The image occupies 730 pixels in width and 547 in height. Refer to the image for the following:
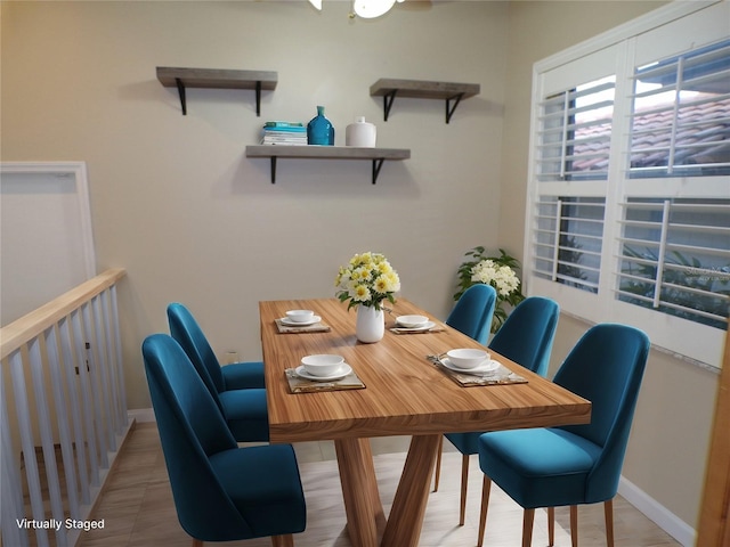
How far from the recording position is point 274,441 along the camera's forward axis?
1382mm

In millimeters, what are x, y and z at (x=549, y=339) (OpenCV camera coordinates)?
(803, 286, 2250)

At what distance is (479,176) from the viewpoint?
3893 millimetres

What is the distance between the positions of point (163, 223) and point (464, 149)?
2.20 metres

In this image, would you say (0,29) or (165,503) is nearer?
(165,503)

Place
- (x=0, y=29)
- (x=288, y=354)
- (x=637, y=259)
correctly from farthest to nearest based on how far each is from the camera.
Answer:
(x=0, y=29), (x=637, y=259), (x=288, y=354)

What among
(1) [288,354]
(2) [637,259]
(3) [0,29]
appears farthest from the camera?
(3) [0,29]

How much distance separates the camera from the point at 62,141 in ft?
10.8

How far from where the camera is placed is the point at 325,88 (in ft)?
11.6

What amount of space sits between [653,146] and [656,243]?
0.46 metres

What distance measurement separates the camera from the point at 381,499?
8.54ft

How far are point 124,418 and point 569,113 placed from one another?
337 cm

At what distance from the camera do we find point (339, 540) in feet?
7.45

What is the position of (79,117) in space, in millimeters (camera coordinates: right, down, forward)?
(-1813, -988, 3277)

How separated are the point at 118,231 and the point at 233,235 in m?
0.74

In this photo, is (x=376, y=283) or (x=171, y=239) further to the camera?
(x=171, y=239)

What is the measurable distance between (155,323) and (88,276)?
0.52 metres

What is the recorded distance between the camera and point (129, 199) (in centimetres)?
340

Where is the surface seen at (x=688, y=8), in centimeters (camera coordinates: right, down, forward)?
(137, -113, 220)

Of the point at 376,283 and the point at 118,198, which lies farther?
the point at 118,198

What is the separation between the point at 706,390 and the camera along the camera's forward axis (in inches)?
86.0

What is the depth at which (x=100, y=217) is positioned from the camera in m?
3.39

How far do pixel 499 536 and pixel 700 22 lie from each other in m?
2.37
